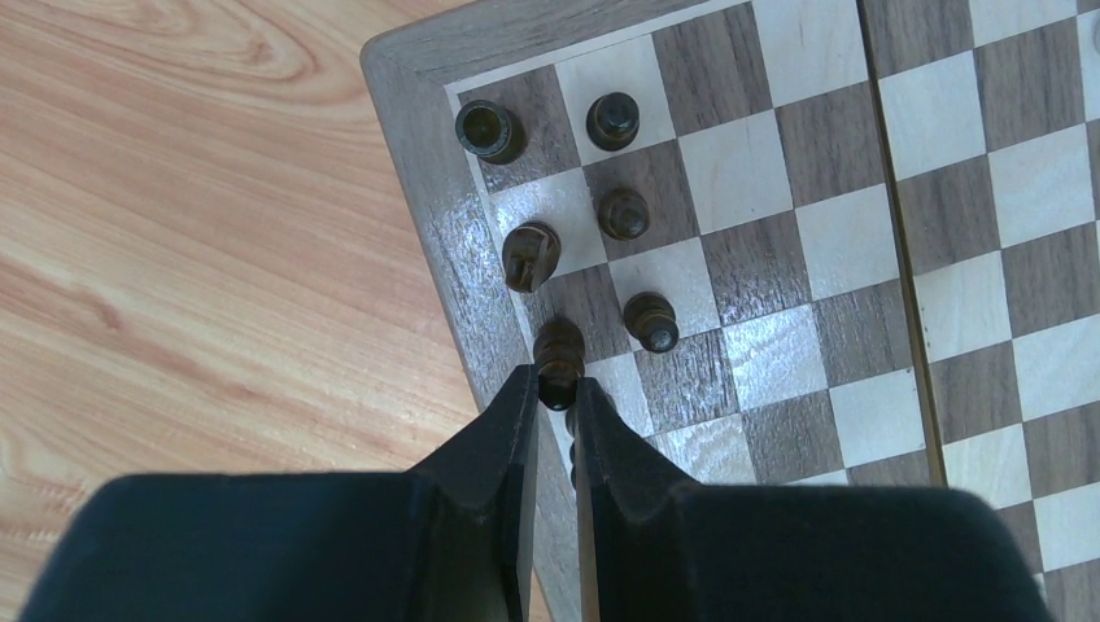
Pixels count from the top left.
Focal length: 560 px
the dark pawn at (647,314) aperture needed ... 1.4 centimeters.
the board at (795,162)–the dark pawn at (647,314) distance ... 6.6 centimeters.
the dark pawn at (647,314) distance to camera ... 16.2 centimeters.
